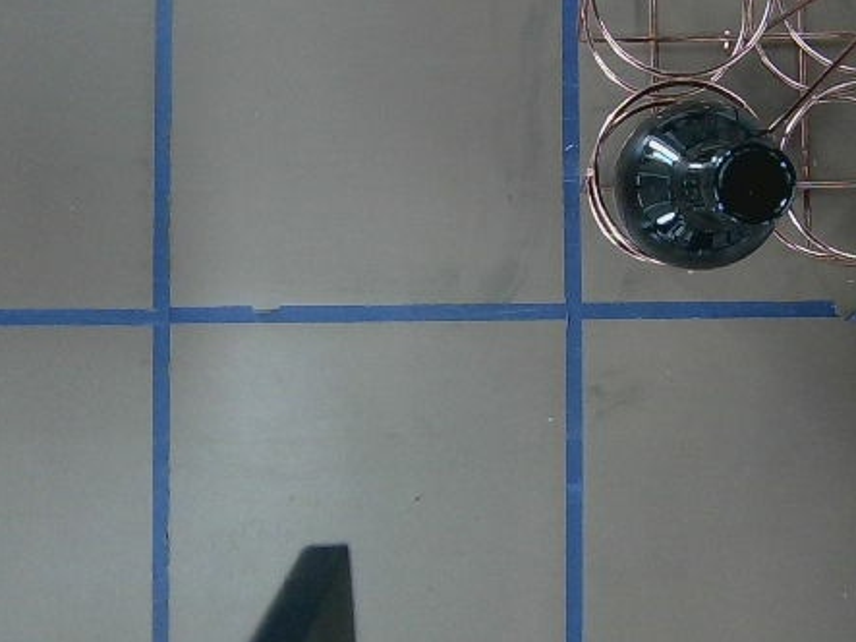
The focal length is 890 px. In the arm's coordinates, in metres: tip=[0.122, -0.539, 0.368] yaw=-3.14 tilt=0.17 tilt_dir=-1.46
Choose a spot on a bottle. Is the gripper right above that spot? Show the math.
Bottle: pixel (700, 184)
Going straight down, the gripper lands at: (589, 372)
Gap right in the picture ≈ 0.036 m
Gap up in the picture ≈ 0.084 m
Picture right, in the arm's axes = (cos(yaw), sin(yaw)) = (cos(-3.14), sin(-3.14)) = (-1.000, -0.002)
Picture up, in the arm's axes = (-sin(yaw), cos(yaw)) = (0.002, -1.000)
Move = gap right × picture right + gap up × picture up = 0.036 × (-1.000, -0.002) + 0.084 × (0.002, -1.000) = (-0.036, -0.084) m
Target = tip + move = (0.122, -0.539) + (-0.036, -0.084) = (0.086, -0.623) m
Length of the move = √((-0.036)² + (-0.084)²) = 0.091 m
Lined up (within 0.02 m)? 0.091 ≥ 0.02, so no
